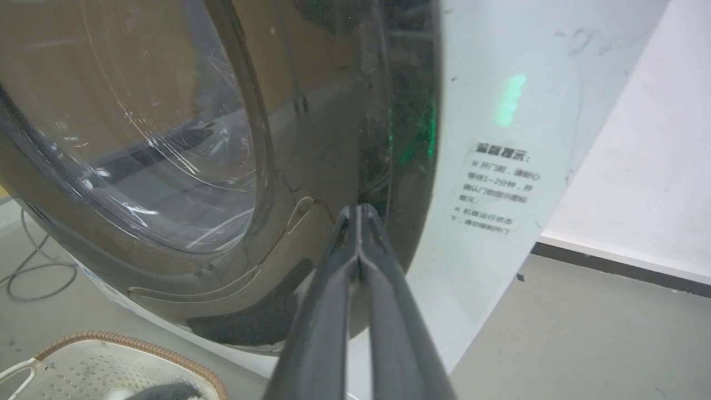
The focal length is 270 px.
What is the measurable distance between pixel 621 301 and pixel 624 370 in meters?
0.200

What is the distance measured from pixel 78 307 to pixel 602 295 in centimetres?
119.0

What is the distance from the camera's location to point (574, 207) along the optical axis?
63.6 centimetres

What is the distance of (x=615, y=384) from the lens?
49.1cm

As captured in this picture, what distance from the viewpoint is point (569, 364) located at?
523 millimetres

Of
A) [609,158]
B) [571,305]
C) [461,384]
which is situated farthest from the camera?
[571,305]

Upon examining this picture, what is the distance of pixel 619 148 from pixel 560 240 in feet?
0.856

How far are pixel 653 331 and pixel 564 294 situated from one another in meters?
0.199

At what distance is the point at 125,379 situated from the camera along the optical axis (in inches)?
14.25

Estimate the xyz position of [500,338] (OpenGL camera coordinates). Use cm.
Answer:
(30.7, -29.6, -55.9)

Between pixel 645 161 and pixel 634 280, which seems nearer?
pixel 645 161

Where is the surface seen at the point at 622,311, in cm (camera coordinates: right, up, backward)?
(65.3, -27.7, -62.6)

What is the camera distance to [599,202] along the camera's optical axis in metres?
0.614

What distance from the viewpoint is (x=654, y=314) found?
2.038 ft

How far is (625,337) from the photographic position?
57.2 centimetres

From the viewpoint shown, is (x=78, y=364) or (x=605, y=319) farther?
(x=605, y=319)

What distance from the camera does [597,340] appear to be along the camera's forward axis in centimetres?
56.5
